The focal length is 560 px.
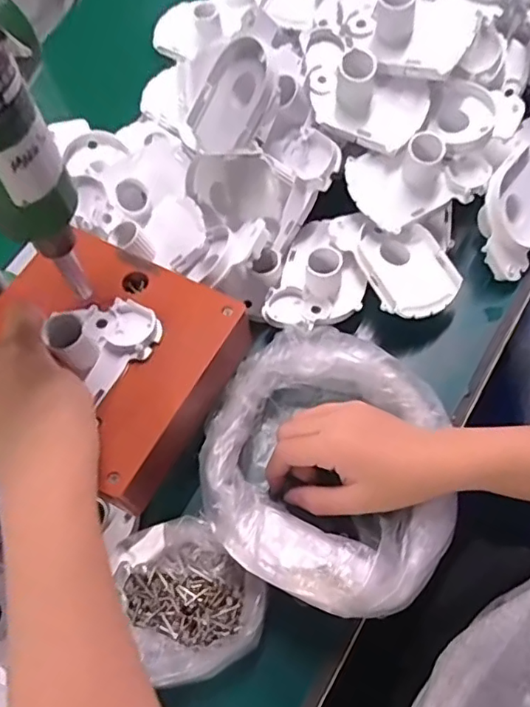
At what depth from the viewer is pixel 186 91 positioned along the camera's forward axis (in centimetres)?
51.8

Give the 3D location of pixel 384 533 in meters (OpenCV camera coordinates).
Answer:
(0.076, 0.115, 0.336)

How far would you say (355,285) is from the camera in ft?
1.492

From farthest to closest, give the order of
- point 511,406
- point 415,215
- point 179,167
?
point 511,406 > point 179,167 > point 415,215

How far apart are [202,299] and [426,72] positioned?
0.787 ft

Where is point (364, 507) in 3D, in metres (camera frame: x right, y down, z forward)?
(0.065, 0.100, 0.348)

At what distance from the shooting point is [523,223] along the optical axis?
1.529 feet

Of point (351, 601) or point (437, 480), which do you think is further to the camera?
point (437, 480)

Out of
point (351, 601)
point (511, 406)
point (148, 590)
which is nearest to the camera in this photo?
point (351, 601)

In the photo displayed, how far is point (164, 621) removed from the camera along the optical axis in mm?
329

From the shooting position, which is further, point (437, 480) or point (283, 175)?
point (283, 175)

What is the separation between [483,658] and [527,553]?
0.805 feet

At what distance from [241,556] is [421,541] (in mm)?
116

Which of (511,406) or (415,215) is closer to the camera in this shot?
(415,215)

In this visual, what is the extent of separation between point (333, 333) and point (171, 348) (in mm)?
121

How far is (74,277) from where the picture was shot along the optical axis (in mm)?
346

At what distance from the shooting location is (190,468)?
1.265 ft

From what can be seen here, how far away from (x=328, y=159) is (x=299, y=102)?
2.44 inches

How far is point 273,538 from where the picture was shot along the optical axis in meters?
0.330

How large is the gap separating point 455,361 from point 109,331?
249mm

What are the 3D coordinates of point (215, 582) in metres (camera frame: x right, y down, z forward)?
(-0.032, 0.147, 0.339)

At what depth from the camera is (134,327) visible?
14.90 inches

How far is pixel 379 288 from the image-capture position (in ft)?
1.393
